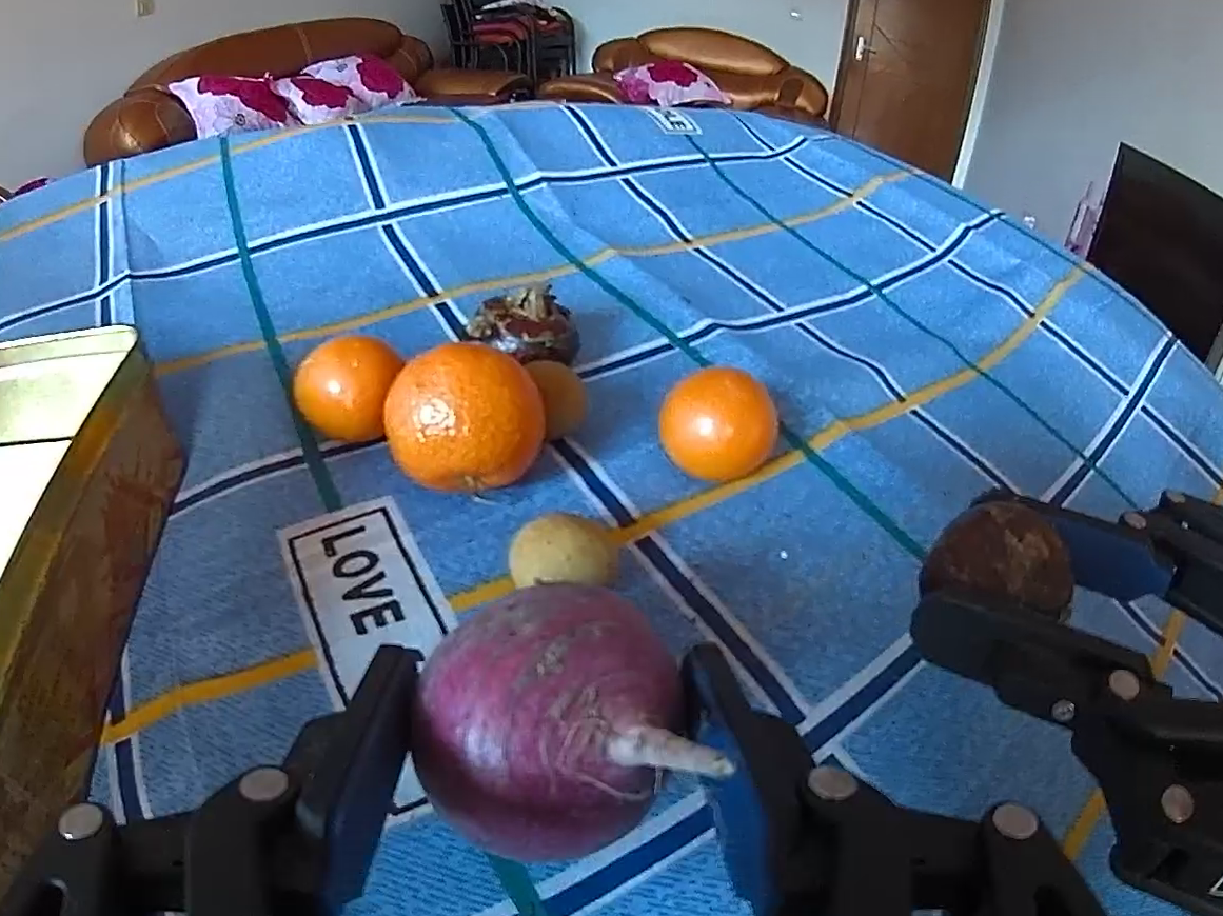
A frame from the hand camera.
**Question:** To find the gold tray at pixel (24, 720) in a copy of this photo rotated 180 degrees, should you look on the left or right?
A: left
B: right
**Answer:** B

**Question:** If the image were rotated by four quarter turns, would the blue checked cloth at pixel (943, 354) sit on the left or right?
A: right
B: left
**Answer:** A

